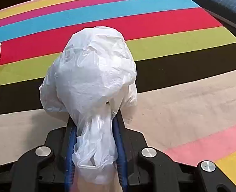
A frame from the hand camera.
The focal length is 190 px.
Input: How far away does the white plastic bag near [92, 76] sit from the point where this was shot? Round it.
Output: 10 centimeters
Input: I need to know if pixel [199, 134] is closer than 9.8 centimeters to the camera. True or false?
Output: False
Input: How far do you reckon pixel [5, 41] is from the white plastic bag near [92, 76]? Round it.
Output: 25 centimeters
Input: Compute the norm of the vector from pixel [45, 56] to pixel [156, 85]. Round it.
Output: 14 centimeters
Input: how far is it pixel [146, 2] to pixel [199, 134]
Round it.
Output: 25 centimeters
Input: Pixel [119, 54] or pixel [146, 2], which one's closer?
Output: Pixel [119, 54]
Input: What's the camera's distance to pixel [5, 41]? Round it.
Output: 27 centimeters
